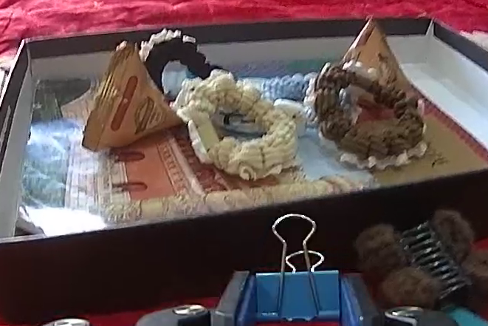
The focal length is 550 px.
Q: Is the cream scrunchie near (255, 159) more than 0.16 m wide from edge to edge?
A: Nope
Q: Direction check: does moving the brown scrunchie near (370, 139) to the black box near (156, 262) mean going left or right in the image?
A: Left
Q: Assuming the black box near (156, 262) stays put, should the brown scrunchie near (370, 139) be carried down or up in the picture to reach it?
A: Down
Q: The black box near (156, 262) remains still. In the picture, must the cream scrunchie near (255, 159) travel down or up to get to it?
A: Down
